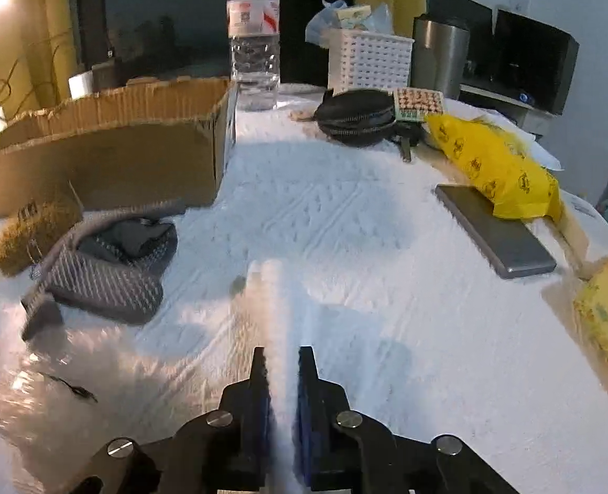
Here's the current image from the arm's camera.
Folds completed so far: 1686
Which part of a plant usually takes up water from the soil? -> The roots
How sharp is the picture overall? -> Somewhat soft and grainy
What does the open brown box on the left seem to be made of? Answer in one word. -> Cardboard
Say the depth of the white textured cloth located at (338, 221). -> 0.214 m
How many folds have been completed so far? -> 1686 folds
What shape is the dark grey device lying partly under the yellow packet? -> It is a flat rectangle.
